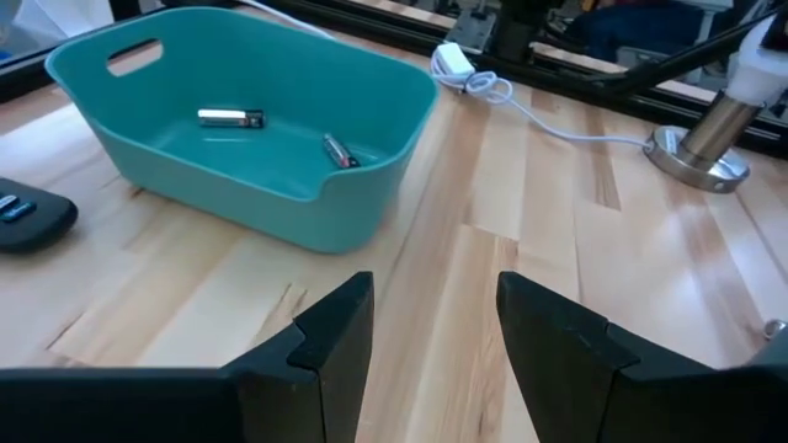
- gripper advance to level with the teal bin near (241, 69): 23.4 centimeters
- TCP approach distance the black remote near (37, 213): 10.3 centimeters
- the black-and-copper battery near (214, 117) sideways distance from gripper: Left 15.6 centimeters
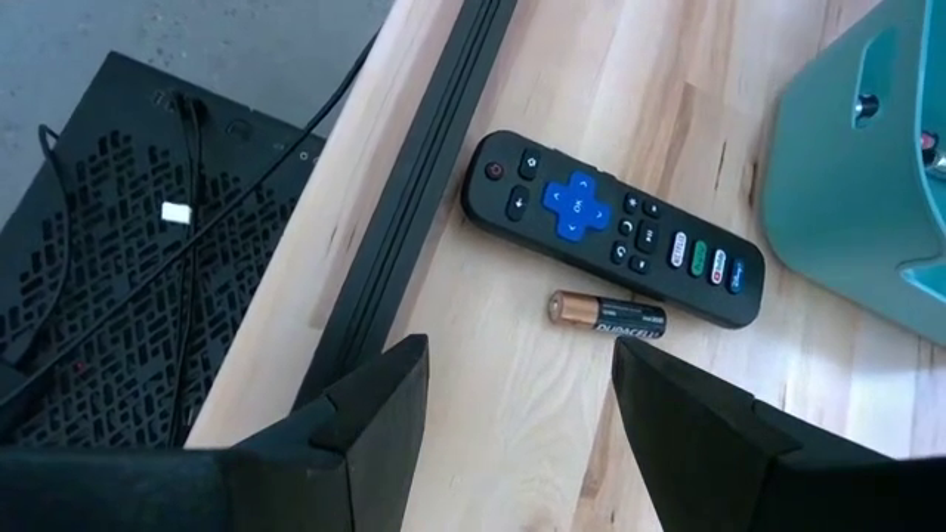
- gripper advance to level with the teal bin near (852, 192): 8.6 centimeters
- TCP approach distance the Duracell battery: 7.7 centimeters
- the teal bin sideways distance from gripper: Right 13.4 centimeters
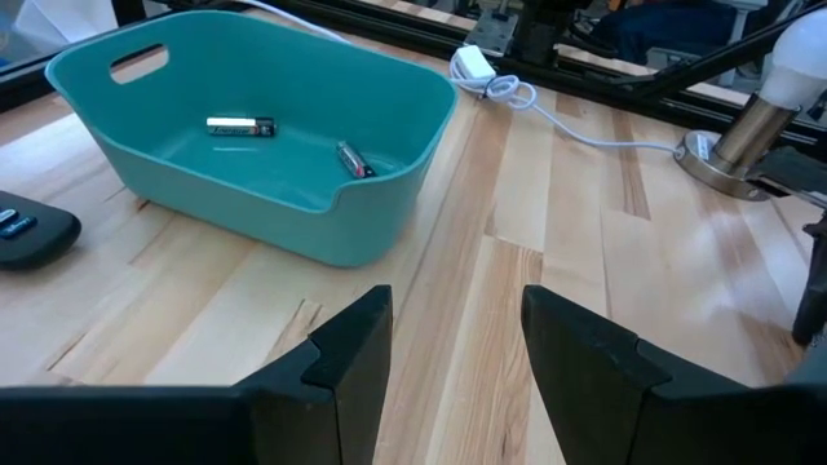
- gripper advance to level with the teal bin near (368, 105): 21.9 centimeters
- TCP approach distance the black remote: 10.3 centimeters
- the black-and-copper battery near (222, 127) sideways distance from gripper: Left 15.8 centimeters
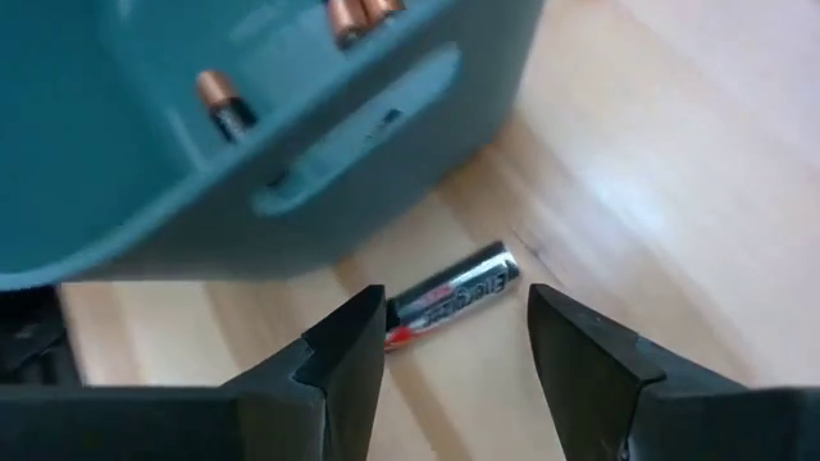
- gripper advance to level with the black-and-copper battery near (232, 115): 6.5 centimeters
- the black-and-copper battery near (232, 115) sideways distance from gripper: Left 8.0 centimeters
